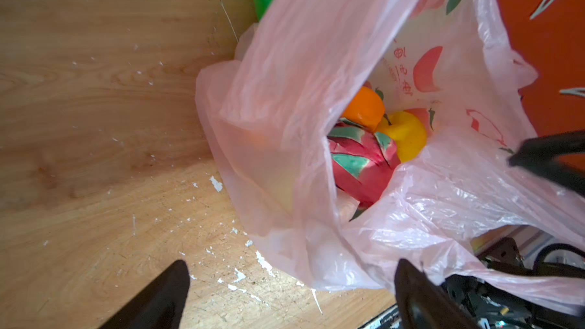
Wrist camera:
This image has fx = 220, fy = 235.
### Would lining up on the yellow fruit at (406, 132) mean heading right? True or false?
True

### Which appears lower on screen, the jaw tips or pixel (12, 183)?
The jaw tips

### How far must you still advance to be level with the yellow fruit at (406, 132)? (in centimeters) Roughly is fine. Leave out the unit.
22

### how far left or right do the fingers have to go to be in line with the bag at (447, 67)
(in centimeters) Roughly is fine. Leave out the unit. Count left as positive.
-16

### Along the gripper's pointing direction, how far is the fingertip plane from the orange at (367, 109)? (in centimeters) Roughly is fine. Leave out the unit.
22

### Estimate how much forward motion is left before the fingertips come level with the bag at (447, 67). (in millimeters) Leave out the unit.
165

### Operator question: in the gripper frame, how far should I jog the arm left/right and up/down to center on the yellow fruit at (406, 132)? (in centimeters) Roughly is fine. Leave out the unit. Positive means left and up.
(-16, -3)

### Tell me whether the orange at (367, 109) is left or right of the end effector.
right

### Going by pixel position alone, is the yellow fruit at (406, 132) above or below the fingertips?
Above

